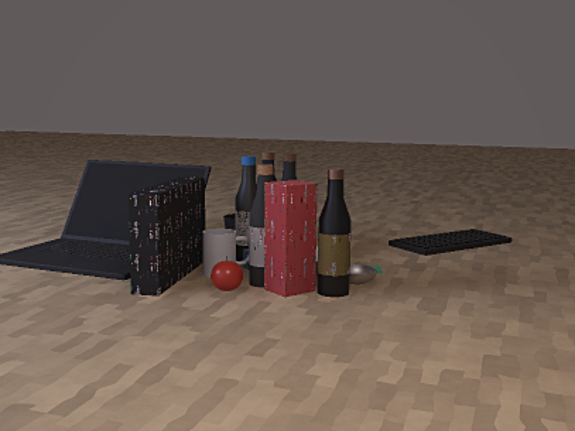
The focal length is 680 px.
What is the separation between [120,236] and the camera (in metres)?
1.626

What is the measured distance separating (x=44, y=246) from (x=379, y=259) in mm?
770

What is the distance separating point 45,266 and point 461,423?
0.954 meters

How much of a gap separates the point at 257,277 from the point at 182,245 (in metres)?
0.170

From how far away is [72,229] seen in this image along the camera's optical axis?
1.680 m

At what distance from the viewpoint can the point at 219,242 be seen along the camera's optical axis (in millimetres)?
1354

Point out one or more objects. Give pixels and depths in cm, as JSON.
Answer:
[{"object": "box", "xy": [290, 236], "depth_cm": 122.7}, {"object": "mug", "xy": [221, 248], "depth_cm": 135.6}, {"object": "keyboard", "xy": [449, 242], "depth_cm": 165.8}]

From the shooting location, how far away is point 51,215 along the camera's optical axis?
206.5cm

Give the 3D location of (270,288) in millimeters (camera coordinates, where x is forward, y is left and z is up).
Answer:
(1273, 32, -137)

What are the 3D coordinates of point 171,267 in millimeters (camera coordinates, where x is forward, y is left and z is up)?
(1296, 220, -99)

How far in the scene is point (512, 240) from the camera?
5.804ft

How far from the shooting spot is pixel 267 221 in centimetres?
126.0

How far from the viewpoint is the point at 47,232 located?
1807 millimetres

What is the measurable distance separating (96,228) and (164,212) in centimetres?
47.7

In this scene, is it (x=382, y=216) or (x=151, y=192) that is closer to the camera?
(x=151, y=192)

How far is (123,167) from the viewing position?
170.8cm
